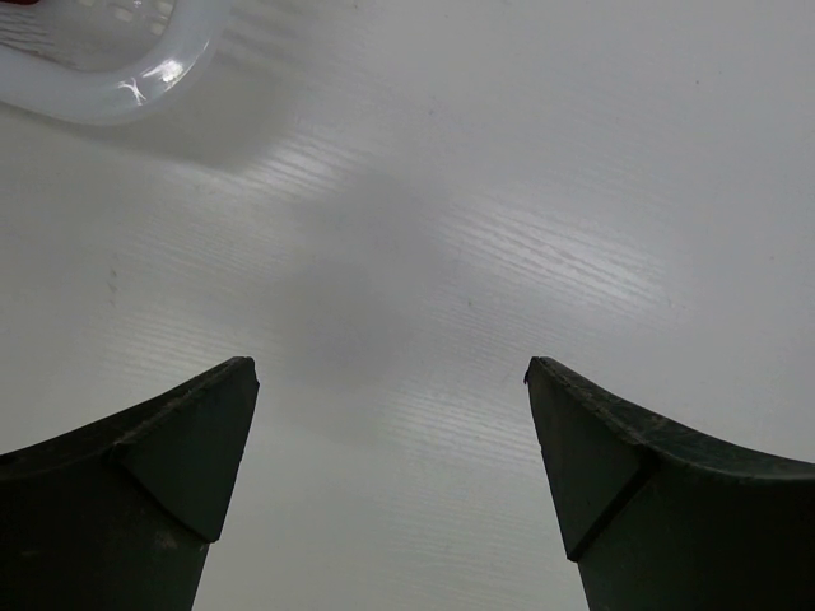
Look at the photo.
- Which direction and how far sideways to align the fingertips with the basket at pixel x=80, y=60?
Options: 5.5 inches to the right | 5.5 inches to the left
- 5.5 inches to the left
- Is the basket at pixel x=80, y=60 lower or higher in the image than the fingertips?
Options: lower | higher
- higher
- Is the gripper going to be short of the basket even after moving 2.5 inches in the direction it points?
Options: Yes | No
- Yes
